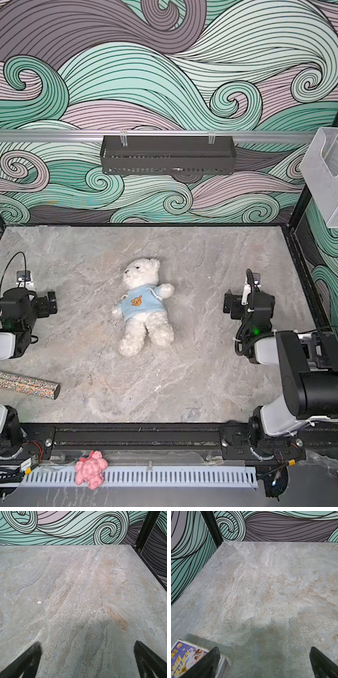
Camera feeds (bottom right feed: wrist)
* **fingertip line-up move for the card box near (180, 656):** left 125 millimeters, down 50 millimeters
